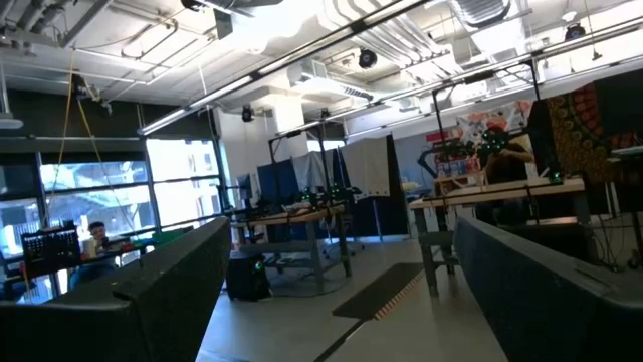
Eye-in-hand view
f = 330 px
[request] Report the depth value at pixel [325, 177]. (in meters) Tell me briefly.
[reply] Pixel [325, 177] is at a depth of 4.116 meters.
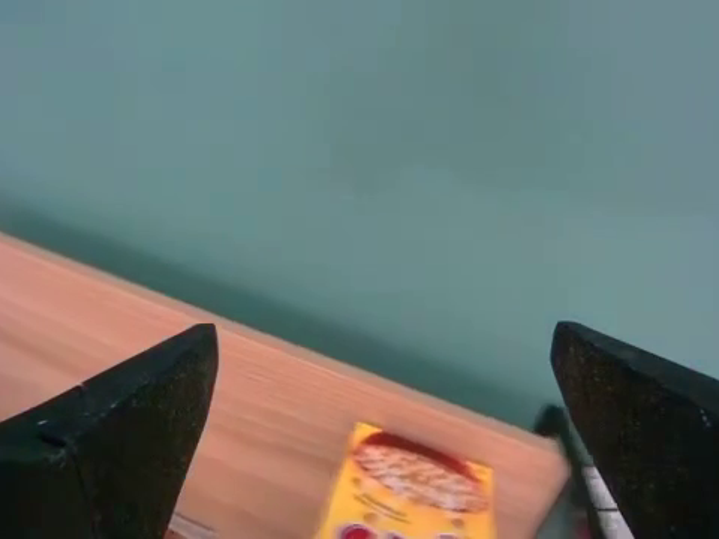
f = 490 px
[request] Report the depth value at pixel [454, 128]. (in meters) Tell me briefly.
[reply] Pixel [454, 128] is at a depth of 0.258 meters.
